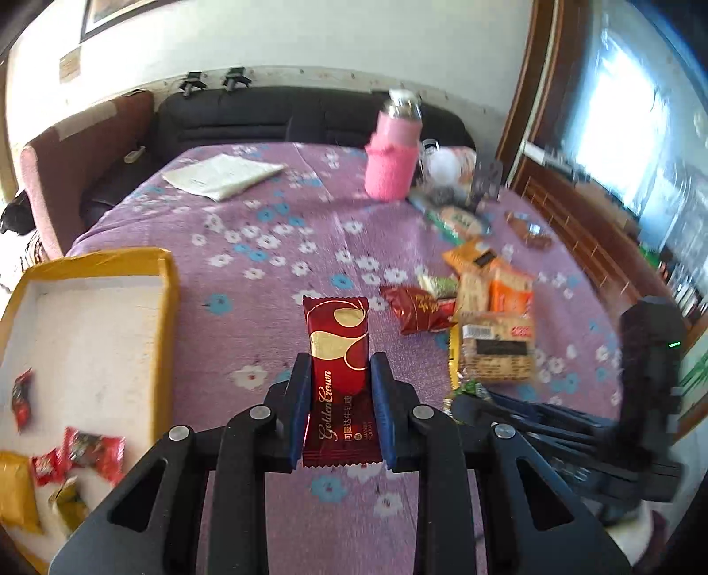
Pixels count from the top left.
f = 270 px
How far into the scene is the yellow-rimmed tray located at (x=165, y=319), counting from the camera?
17.9 cm
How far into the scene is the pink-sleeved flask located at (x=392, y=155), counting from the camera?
37.7 cm
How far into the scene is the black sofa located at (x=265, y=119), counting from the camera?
117.9 cm
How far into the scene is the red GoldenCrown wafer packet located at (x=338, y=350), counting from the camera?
11.8 cm
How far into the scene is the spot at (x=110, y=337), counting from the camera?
18.5 cm
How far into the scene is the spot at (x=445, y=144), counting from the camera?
131.2 cm
